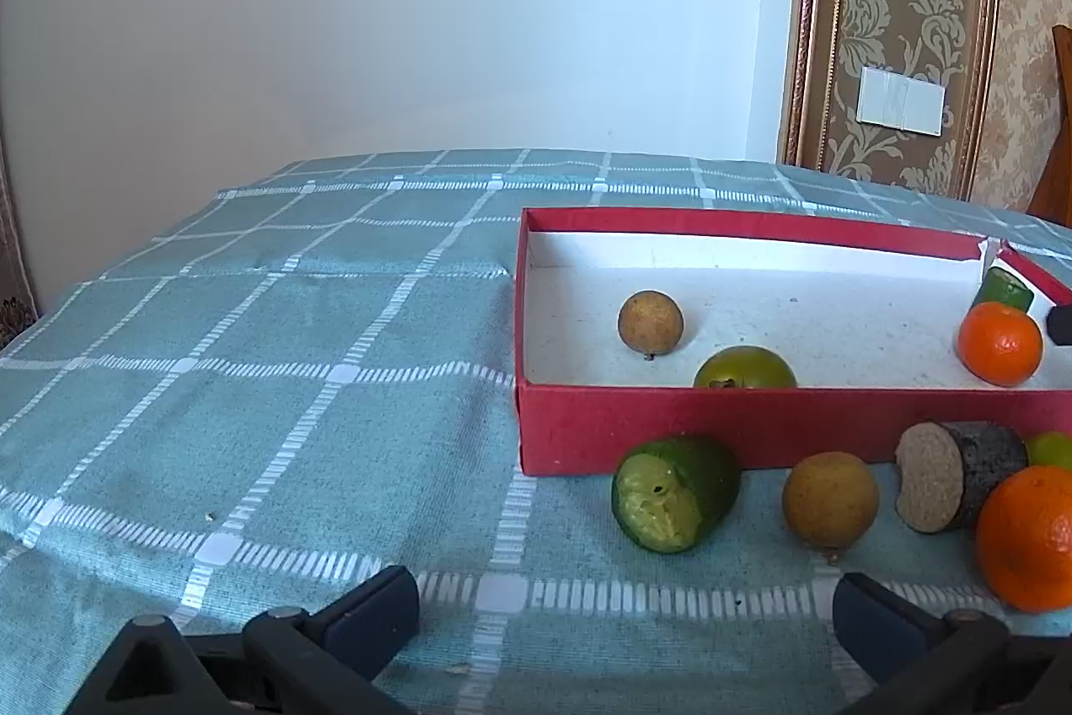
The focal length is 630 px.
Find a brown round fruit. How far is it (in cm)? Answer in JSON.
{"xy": [651, 321], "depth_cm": 24.9}
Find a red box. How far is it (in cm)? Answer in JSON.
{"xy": [813, 418], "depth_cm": 19.1}
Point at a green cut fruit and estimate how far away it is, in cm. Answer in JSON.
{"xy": [676, 491], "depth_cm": 16.4}
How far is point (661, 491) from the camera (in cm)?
16.5
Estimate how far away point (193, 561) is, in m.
0.15
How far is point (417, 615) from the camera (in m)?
0.14
